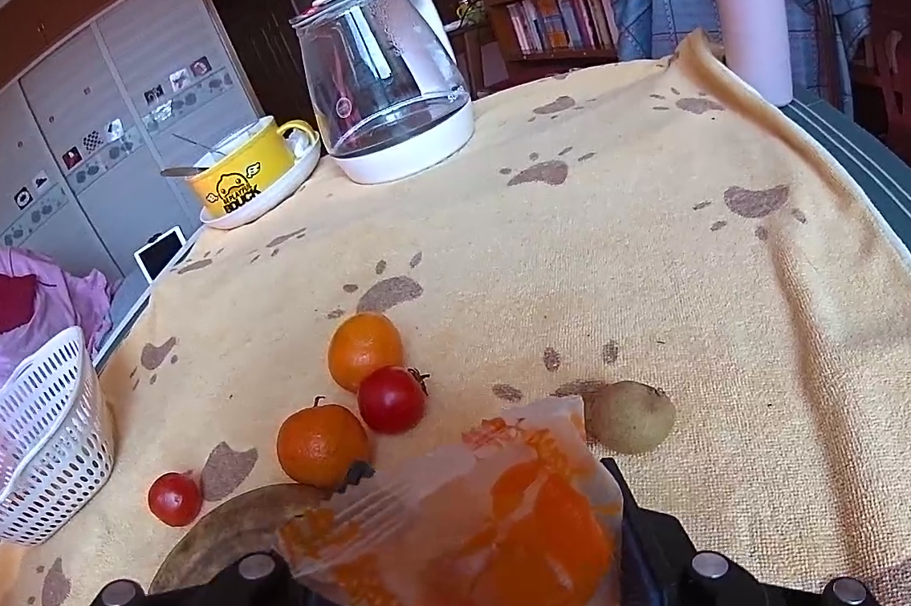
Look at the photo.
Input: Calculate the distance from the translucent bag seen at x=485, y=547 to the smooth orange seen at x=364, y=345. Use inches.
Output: 6.2 inches.
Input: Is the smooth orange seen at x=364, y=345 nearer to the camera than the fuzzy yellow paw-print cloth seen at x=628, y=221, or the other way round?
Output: The smooth orange.
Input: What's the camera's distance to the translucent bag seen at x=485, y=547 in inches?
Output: 3.2 inches.
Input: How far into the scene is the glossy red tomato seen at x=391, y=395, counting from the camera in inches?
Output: 8.0 inches.
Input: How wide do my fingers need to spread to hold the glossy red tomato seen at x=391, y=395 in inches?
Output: 1.2 inches.
